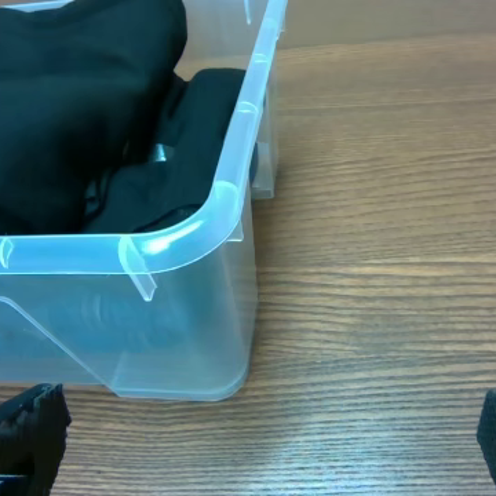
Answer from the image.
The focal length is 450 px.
- Check: the container at [119, 310] lies to the left of the end effector? (Y/N)
= Y
- gripper pushed 4 cm where it points... still short of the container at [119, 310]? (Y/N)
= Y
